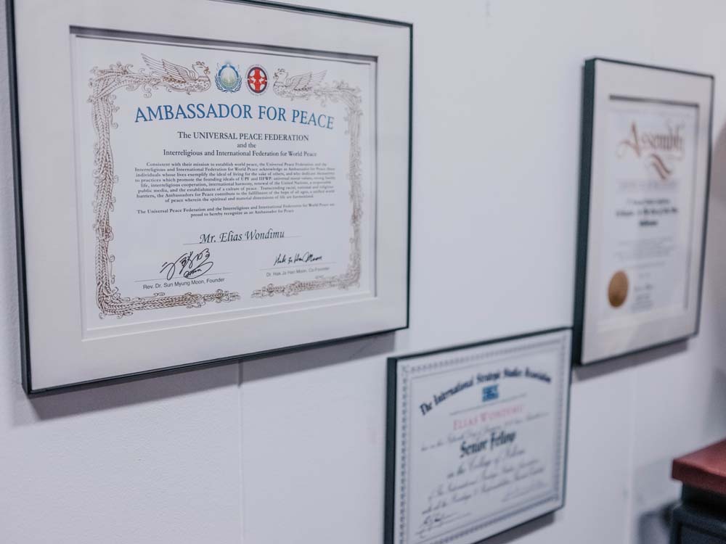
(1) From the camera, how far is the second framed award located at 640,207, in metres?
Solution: 1.40 meters
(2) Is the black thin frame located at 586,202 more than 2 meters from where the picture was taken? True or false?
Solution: False
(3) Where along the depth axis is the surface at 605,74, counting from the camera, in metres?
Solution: 1.31 meters
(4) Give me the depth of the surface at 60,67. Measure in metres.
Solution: 0.89 meters
